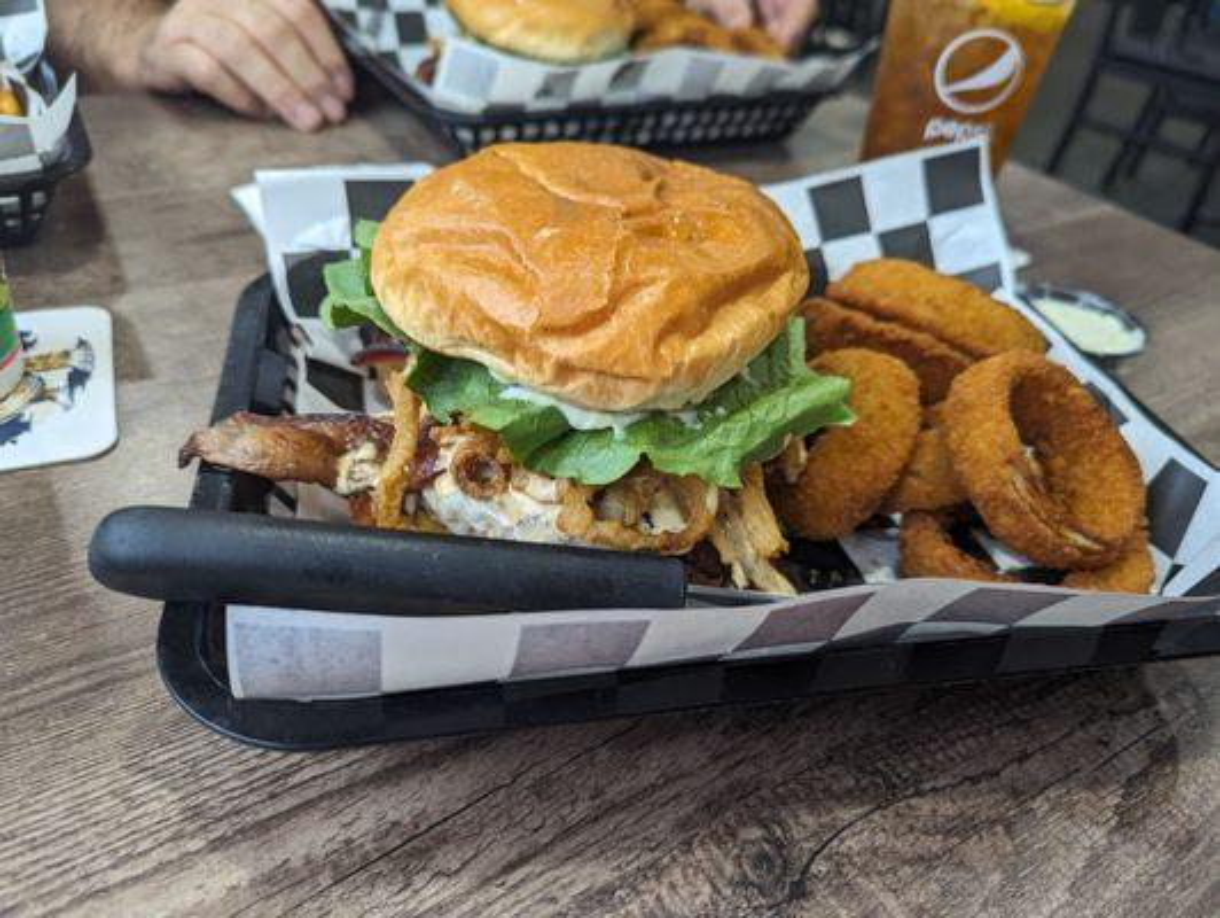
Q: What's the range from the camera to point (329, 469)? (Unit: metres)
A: 0.342m, roughly.
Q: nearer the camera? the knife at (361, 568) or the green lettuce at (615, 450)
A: I'd say the knife.
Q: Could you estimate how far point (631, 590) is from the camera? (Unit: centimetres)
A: It's about 28.4cm away.
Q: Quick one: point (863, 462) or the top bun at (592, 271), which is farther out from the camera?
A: Point (863, 462), I'd say.
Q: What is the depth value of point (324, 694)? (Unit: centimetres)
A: Around 29.2cm.
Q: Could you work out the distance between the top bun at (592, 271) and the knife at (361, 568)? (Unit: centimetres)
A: It's about 10.0cm.
